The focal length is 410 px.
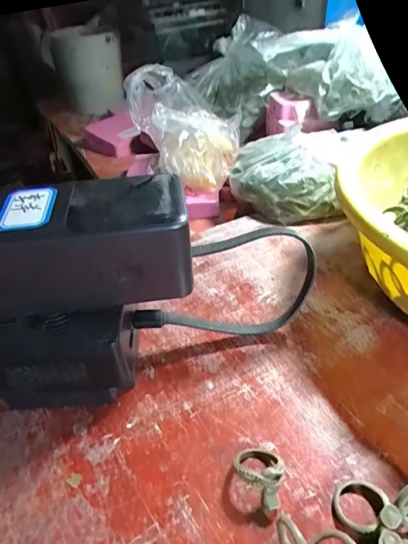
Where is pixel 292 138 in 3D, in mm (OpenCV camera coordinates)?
(81, -122, 372)

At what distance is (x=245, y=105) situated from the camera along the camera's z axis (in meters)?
0.51

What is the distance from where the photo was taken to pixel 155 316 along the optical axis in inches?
9.51

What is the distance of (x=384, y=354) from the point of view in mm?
243

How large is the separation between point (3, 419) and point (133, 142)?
1.379 feet

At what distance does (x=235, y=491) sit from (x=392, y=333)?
14.0cm

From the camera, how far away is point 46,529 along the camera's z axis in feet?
0.59

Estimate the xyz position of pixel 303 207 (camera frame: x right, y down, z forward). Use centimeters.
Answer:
(8.4, -5.5, 34.5)

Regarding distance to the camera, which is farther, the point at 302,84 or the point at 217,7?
the point at 217,7

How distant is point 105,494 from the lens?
0.622 ft

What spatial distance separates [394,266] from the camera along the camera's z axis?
0.23 metres

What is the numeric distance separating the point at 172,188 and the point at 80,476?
0.15 m

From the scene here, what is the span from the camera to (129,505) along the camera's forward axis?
0.18 metres

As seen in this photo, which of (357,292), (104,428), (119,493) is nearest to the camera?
(119,493)

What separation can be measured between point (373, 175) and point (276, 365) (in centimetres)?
16.9

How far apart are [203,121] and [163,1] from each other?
29.4 cm

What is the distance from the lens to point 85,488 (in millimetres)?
192

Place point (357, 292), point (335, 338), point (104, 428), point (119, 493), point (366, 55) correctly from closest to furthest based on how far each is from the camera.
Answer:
point (119, 493)
point (104, 428)
point (335, 338)
point (357, 292)
point (366, 55)

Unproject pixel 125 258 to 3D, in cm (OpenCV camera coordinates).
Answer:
(-3.8, -0.7, 19.4)

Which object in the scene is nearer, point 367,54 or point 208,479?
point 208,479

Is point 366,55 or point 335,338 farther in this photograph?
point 366,55

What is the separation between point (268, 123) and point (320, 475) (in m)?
0.42

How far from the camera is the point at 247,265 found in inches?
12.33
